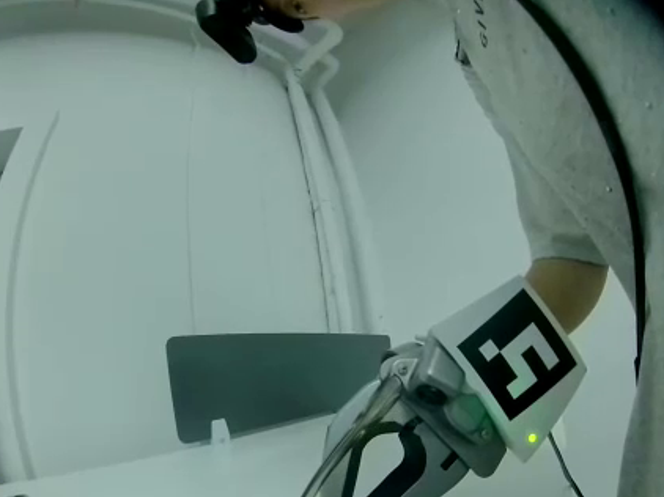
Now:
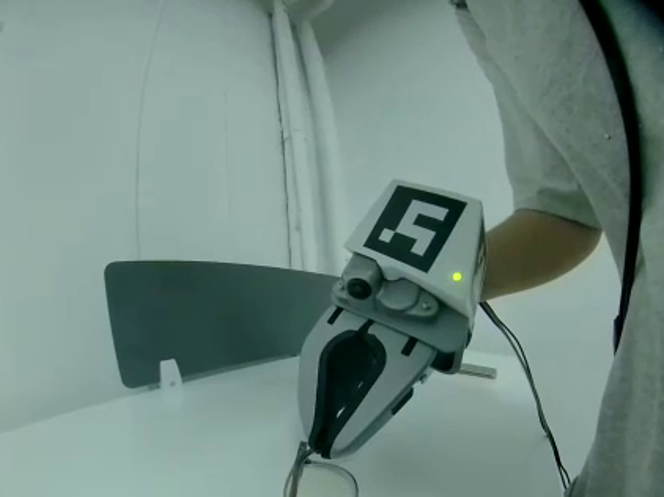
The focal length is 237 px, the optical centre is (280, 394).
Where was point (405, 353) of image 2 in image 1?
moved
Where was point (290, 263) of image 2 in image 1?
[328, 325]
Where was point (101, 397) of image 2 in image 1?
[158, 448]
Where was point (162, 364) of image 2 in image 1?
[213, 423]
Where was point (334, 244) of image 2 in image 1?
[368, 304]
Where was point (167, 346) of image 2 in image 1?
[219, 407]
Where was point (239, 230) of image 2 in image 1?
[281, 299]
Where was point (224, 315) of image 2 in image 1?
[268, 379]
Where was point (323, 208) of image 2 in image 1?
[356, 269]
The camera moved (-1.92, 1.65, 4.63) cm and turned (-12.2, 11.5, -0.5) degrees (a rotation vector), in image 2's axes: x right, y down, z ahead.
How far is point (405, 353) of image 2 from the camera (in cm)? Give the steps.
Match in image 1: it moved, so can't triangulate
Depth ≈ 15.2 cm
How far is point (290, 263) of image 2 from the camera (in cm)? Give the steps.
Match in image 1: (328, 325)
Lens distortion: too large to triangulate
Depth ≈ 80.3 cm
